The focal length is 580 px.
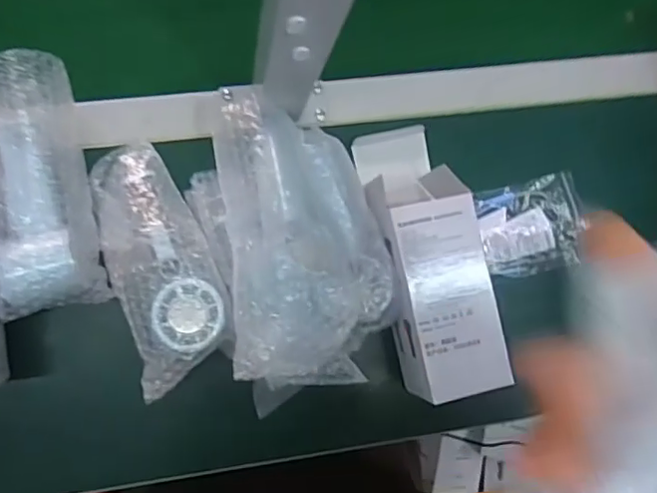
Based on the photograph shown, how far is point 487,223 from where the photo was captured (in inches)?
21.57

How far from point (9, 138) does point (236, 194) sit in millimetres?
181

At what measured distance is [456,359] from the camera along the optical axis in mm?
471

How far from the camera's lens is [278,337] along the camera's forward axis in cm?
42.0

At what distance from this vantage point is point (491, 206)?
0.55 m

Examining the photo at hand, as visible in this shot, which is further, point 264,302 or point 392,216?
point 392,216

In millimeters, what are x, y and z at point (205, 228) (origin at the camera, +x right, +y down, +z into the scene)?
(-103, -16, 485)

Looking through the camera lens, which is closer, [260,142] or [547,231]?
[260,142]

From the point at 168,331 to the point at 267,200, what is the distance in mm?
130

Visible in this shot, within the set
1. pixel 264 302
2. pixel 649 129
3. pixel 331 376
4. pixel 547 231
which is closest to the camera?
pixel 264 302

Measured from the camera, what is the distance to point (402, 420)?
598 millimetres

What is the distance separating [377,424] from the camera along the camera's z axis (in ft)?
1.98

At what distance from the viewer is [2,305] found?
44.0cm

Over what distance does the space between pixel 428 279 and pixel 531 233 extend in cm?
13.9

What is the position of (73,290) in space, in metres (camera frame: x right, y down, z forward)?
(-0.203, 0.035, 0.452)

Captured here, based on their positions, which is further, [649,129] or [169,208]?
[649,129]

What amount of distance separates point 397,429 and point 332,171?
0.30 m

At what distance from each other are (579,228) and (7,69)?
20.37 inches

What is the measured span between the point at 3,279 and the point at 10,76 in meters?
0.16

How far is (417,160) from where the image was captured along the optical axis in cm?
54.4

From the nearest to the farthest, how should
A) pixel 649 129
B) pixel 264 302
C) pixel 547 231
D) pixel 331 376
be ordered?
pixel 264 302, pixel 331 376, pixel 547 231, pixel 649 129

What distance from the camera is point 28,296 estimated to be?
17.31 inches

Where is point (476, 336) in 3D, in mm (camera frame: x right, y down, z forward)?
(118, 72, 473)
